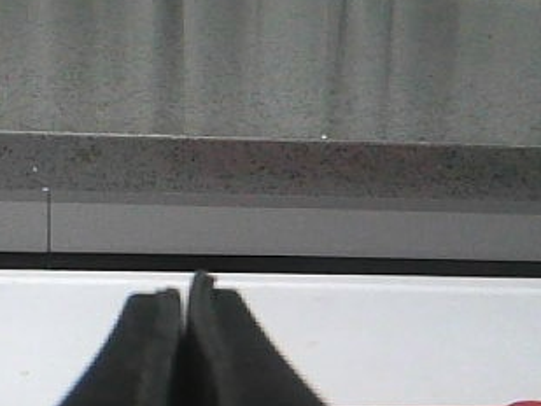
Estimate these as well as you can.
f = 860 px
Behind the surface at (4, 335), at a greater camera distance, sits the surface at (238, 105), by 12 centimeters.
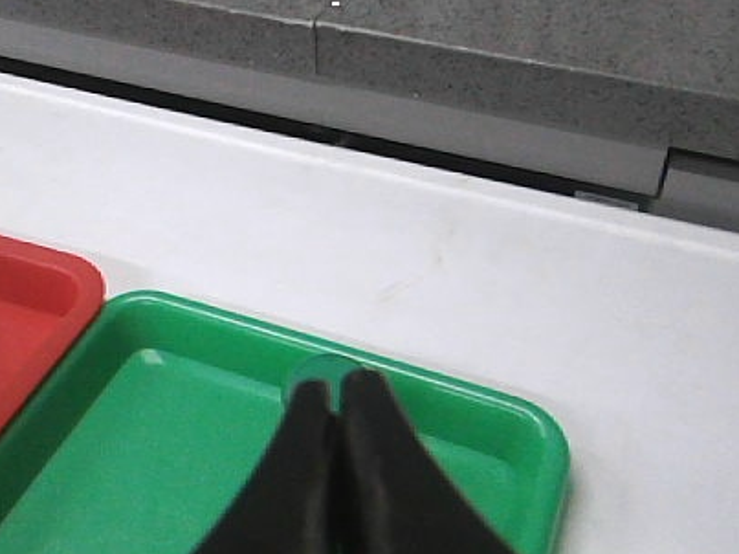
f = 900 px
Behind the surface at (695, 450), at a greater camera distance, sits the surface at (296, 50), by 12 centimeters.
